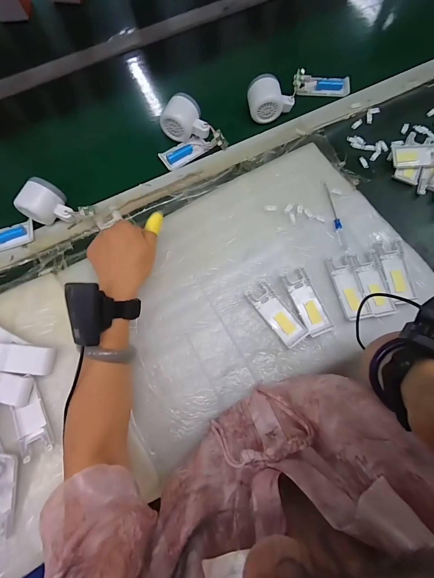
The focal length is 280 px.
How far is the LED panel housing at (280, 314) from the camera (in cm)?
42.7
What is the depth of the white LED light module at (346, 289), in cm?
43.7
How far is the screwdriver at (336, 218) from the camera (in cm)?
47.5
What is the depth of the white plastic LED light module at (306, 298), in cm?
42.8
